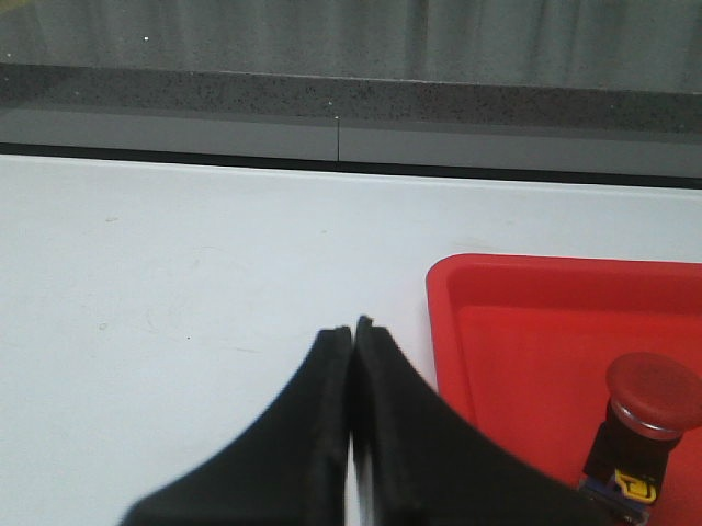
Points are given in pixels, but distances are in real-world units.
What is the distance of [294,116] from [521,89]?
21.2 cm

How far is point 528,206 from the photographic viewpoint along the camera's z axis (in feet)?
1.643

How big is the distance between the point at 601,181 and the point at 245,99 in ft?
1.192

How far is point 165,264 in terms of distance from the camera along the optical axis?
1.348ft

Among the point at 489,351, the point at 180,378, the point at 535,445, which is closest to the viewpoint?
the point at 535,445

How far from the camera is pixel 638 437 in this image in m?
0.213

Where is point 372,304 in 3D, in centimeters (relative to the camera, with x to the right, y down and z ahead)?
(1.4, 4.6, 37.8)

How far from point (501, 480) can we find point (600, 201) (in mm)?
505

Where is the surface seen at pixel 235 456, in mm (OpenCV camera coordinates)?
(-15, 28, 70)

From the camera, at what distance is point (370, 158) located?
1.816 feet

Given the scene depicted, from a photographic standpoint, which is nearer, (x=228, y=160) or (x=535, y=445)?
(x=535, y=445)

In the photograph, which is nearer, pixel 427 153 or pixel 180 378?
pixel 180 378

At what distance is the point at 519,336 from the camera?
1.152 feet

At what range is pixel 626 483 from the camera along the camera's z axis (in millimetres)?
220

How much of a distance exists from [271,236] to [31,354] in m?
0.189

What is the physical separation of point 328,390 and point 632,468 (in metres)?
0.188

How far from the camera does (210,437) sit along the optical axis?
0.931 ft

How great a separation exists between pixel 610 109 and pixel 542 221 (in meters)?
0.123

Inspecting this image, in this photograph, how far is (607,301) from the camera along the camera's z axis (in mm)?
369

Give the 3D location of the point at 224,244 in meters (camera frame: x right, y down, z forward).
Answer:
(-0.103, 0.005, 0.436)

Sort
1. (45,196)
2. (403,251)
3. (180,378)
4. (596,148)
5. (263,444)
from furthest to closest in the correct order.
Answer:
(596,148) → (45,196) → (403,251) → (180,378) → (263,444)

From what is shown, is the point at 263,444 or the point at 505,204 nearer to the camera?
the point at 263,444

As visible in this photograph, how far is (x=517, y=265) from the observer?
36.8 cm
